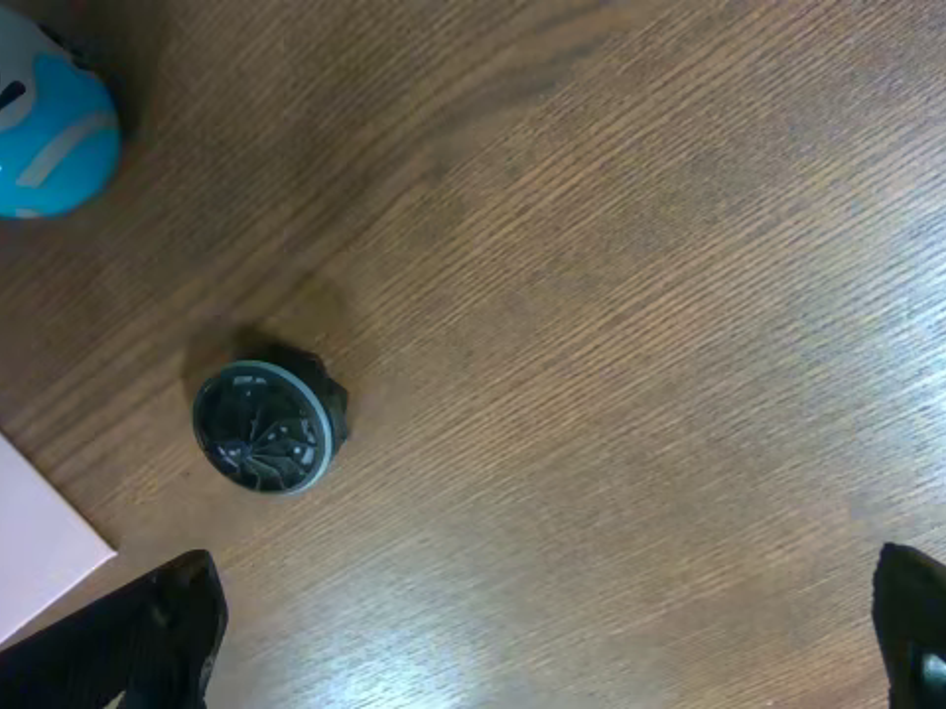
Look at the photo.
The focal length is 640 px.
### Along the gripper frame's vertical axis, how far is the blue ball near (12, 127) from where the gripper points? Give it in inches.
2.2 in up.

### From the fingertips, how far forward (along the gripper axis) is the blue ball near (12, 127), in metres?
0.113 m.

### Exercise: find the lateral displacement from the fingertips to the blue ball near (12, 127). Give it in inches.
5.7 in to the left.

